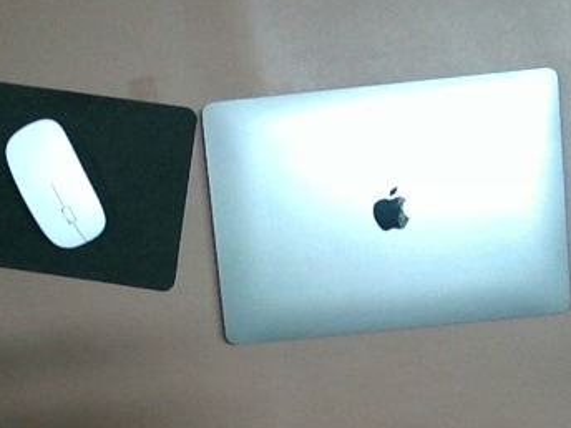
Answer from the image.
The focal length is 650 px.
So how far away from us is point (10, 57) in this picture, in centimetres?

54.5 cm.

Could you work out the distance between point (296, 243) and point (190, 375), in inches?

5.9 in.

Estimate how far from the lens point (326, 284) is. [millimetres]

560 mm.

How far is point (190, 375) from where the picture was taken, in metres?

0.558 m.

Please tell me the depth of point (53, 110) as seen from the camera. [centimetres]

54.7 cm.

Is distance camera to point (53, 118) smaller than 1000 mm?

Yes.

